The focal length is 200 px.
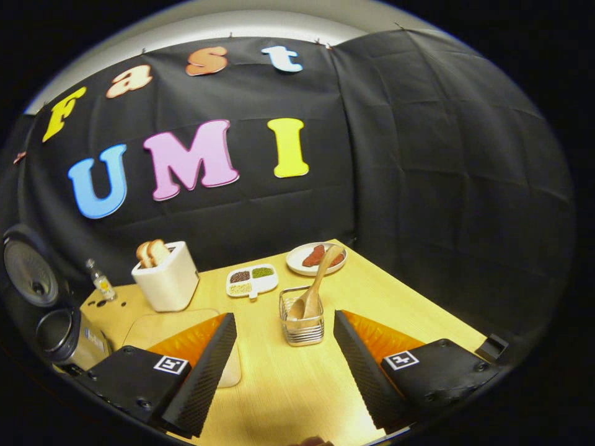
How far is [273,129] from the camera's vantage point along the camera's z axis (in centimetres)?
78.5

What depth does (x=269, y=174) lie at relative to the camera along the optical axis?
0.818 meters

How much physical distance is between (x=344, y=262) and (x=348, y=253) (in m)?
0.070

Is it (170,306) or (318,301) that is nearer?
(318,301)

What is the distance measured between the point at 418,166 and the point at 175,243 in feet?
3.412

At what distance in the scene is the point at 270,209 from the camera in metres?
0.850

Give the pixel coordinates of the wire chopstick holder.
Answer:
(302, 323)

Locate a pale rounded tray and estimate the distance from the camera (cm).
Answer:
(157, 329), 34.6 cm

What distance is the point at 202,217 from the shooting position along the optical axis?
0.721m

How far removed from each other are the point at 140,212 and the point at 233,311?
1.851ft

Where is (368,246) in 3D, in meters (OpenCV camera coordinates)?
(0.397, 0.144, 1.051)

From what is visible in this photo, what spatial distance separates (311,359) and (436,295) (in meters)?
0.855

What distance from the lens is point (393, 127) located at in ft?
2.565

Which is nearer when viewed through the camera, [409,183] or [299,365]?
[299,365]

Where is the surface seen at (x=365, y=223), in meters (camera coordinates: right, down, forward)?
(0.370, 0.004, 1.037)

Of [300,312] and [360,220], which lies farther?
[360,220]

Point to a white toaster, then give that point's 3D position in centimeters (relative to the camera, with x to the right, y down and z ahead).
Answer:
(166,280), at (-33.3, 16.8, 40.7)

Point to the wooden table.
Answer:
(287, 384)

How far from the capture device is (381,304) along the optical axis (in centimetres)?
40.3

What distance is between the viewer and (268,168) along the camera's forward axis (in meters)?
0.810

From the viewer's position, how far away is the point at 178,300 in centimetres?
42.8

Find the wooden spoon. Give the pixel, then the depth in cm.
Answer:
[319,279], 34.1 cm

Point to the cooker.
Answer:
[55,321]
